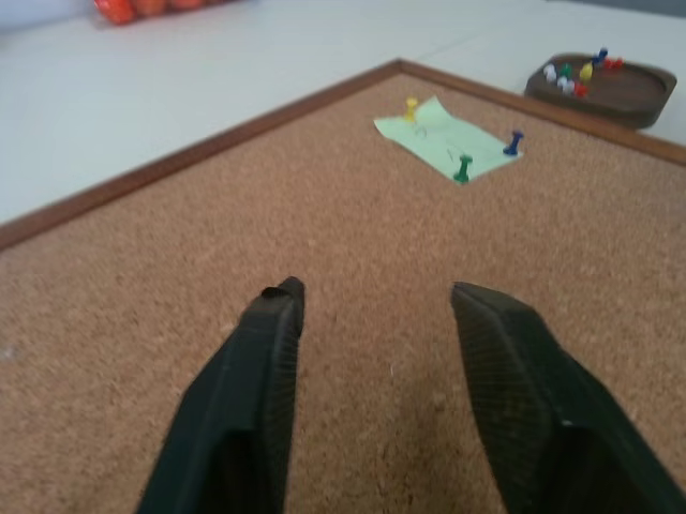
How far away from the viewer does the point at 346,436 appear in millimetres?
122

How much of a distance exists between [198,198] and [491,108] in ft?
0.631

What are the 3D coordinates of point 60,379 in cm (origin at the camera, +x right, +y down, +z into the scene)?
(-9.3, 3.9, 13.8)

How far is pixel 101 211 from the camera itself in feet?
0.672

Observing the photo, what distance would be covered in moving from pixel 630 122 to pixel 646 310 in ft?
0.568

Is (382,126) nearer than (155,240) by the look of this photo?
No

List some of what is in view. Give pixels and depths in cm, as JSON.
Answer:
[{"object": "tray", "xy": [611, 92], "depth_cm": 28.3}]

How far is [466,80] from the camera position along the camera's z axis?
297 millimetres

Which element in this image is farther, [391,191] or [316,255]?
[391,191]

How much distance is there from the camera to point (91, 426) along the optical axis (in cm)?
12.6

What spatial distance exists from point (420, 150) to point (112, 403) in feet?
0.620

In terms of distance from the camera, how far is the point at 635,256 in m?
0.171

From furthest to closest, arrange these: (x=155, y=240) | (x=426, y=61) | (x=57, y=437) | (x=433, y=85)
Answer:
1. (x=426, y=61)
2. (x=433, y=85)
3. (x=155, y=240)
4. (x=57, y=437)

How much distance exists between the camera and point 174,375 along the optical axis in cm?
13.8

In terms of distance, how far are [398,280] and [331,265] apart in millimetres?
28

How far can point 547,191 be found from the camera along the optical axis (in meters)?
0.205

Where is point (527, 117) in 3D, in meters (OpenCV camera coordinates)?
(0.117, -0.091, 0.262)

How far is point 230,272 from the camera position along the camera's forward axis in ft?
0.563
